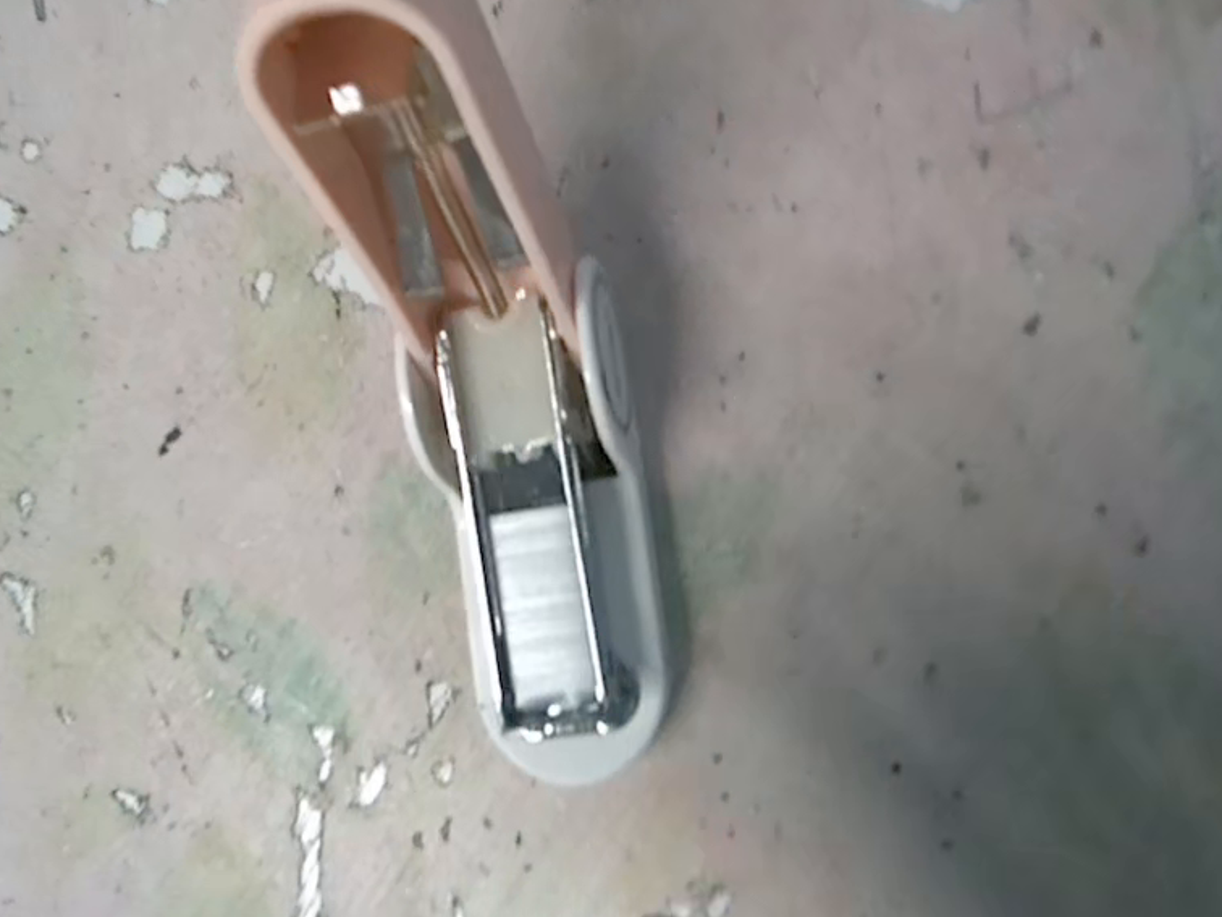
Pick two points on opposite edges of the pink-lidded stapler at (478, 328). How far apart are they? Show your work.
Actual size ~ 3.0 cm
Edge pixels: (394, 360), (605, 280)
Size in pixels = sqrt((605 - 394)**2 + (360 - 280)**2) = 226 px
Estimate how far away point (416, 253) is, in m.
0.14
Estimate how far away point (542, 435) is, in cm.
15.1
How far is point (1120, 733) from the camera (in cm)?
14.0
